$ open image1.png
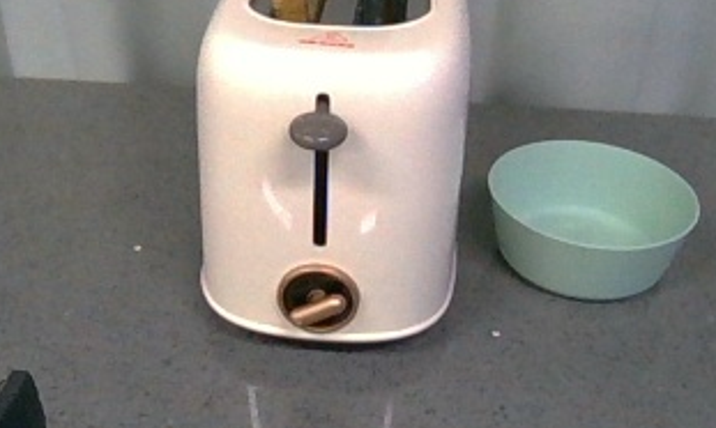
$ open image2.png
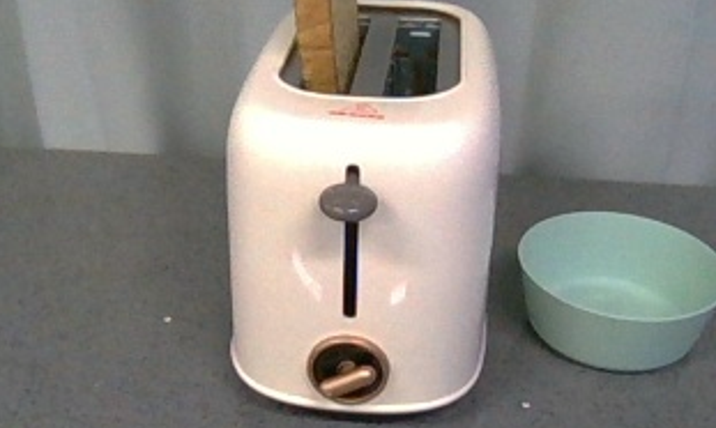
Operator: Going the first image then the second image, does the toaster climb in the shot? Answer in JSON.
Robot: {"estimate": "no"}
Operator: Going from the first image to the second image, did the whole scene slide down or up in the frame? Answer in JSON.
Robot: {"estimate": "down"}
